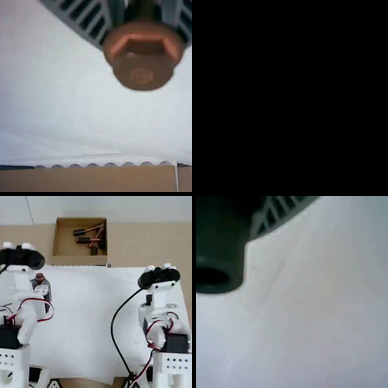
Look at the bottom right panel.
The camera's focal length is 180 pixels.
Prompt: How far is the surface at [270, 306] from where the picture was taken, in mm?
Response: 242 mm.

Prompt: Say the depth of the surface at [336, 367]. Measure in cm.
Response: 23.2 cm.

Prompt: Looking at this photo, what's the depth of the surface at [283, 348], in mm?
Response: 231 mm.

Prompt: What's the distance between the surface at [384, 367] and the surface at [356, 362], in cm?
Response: 3.6 cm.

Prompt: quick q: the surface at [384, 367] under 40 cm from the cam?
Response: Yes.

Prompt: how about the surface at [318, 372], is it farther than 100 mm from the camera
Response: Yes.

